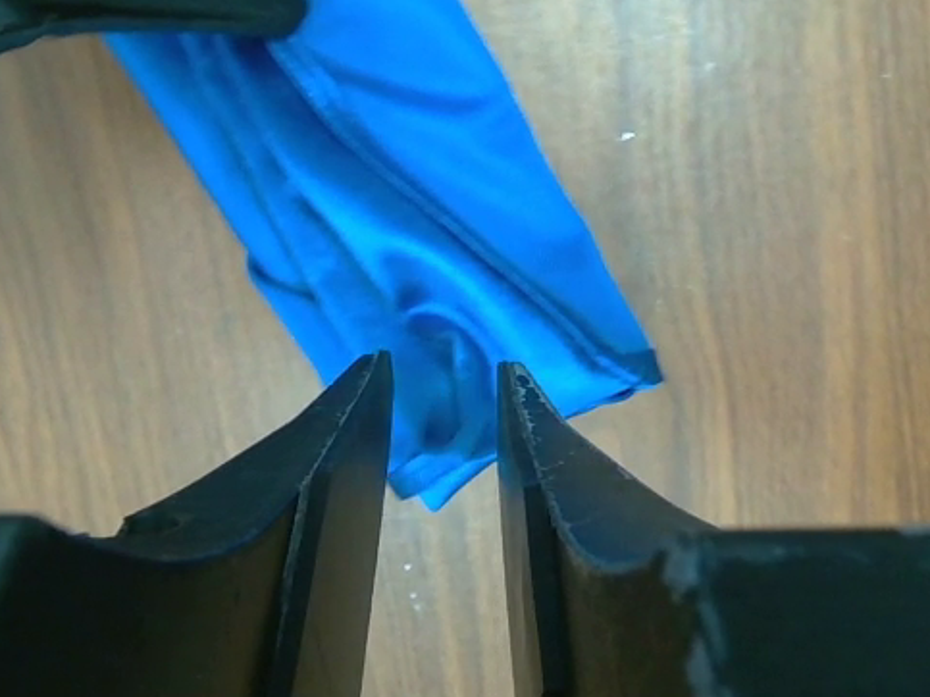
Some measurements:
Estimate the straight-line distance from the gripper tips to the cloth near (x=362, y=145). A rough figure will do. Spell it out. -> eight centimetres
